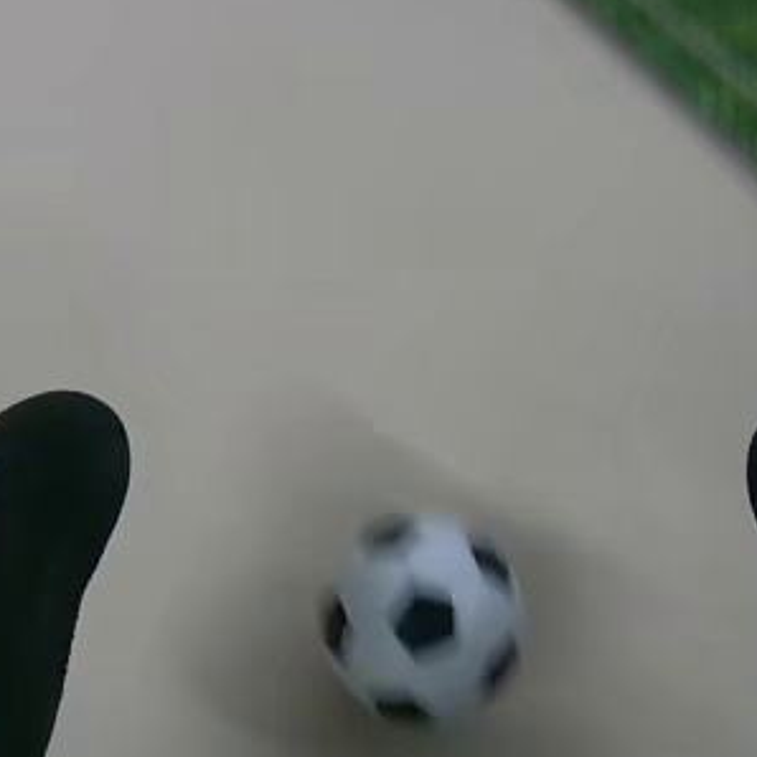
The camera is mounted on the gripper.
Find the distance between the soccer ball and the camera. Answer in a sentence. The camera sees the soccer ball at a depth of 0.111 meters.
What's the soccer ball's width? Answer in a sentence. The true width of the soccer ball is 0.023 meters.
